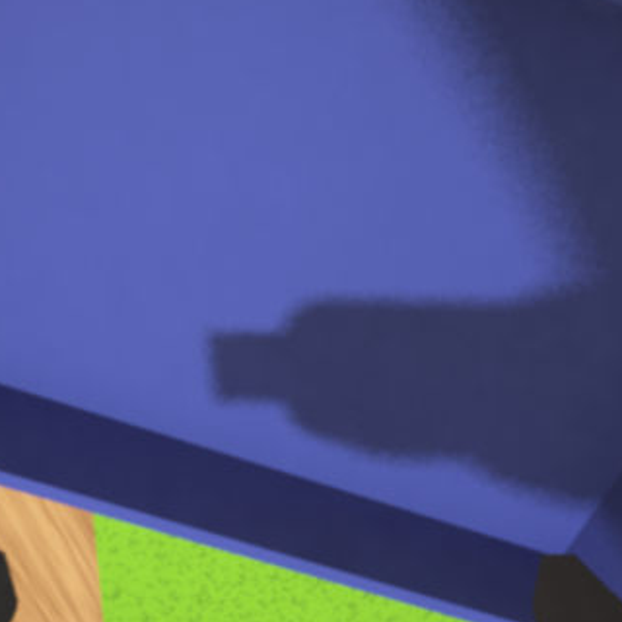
1. In terms of distance to the camera, which is greater: the surface at (238, 580) or the surface at (556, 337)?
surface at (238, 580)
2. How far away from the viewer does the tray at (302, 197) sit in inches?
6.8
3. I'd like the distance from the camera to the surface at (444, 391). (Unit: inches)
7.7
4. In this picture, how far from the camera is the surface at (479, 265) in inches?
7.0
5. Please give distance of the surface at (556, 337) from the tray at (302, 197). (Unit: inches)
3.2
